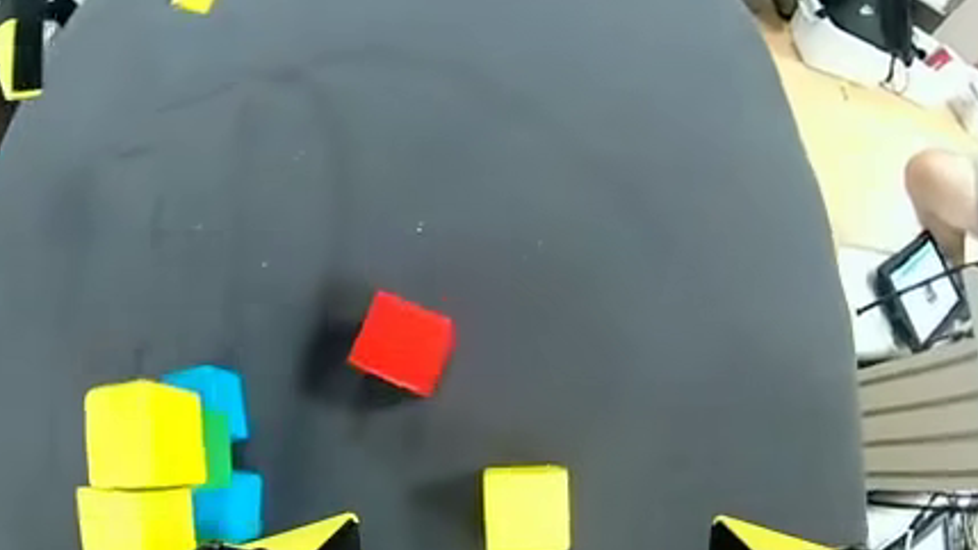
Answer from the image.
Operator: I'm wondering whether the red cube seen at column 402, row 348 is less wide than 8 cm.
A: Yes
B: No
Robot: A
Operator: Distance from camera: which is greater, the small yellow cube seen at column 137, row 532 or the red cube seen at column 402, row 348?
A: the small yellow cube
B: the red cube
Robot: B
